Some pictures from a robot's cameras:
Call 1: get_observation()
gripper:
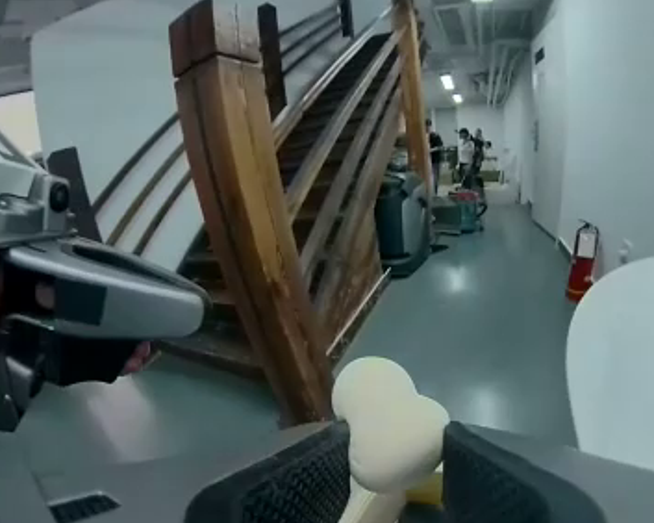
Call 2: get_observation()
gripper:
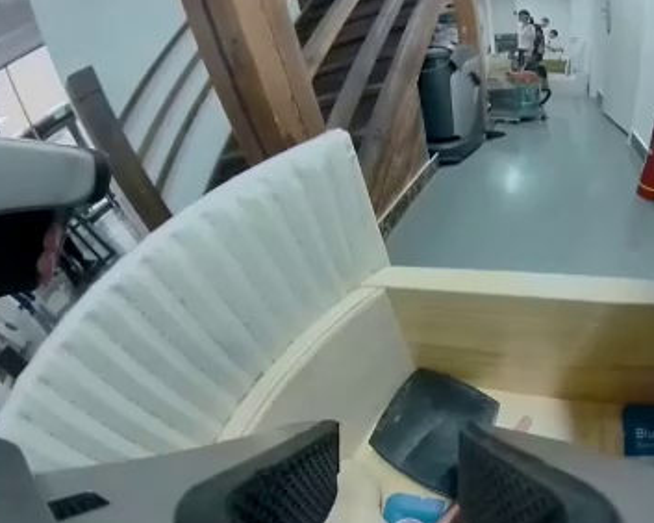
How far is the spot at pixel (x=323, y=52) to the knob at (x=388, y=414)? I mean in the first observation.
Looks like 4.76 metres.
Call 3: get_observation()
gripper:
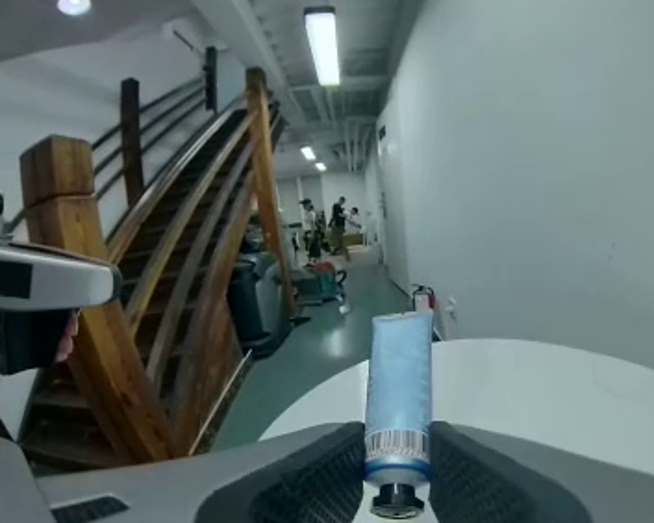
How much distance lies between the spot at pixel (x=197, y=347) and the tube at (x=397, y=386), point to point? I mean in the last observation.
The distance is about 1.57 metres.
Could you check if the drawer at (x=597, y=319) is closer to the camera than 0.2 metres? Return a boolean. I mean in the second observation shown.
True
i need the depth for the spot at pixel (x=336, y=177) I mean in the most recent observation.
Its depth is about 4.95 metres.
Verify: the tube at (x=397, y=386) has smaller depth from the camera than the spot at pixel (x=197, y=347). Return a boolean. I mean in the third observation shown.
True
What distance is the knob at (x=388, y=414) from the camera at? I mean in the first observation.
Maybe 0.09 metres.
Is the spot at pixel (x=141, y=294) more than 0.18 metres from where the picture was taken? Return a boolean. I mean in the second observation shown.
False
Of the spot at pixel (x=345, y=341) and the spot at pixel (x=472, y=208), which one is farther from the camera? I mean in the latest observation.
Probably the spot at pixel (x=345, y=341).
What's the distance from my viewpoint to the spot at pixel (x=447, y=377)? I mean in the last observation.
Roughly 0.36 metres.
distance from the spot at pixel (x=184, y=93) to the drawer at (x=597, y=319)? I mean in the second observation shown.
~2.38 metres
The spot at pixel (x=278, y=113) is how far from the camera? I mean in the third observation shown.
That's 3.78 metres.
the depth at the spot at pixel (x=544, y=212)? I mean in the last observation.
The camera is 0.59 metres from the spot at pixel (x=544, y=212).
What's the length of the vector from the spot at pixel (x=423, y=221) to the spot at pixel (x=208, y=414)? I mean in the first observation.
About 1.97 metres apart.
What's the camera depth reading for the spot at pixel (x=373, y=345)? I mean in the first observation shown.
Estimated at 1.44 metres.
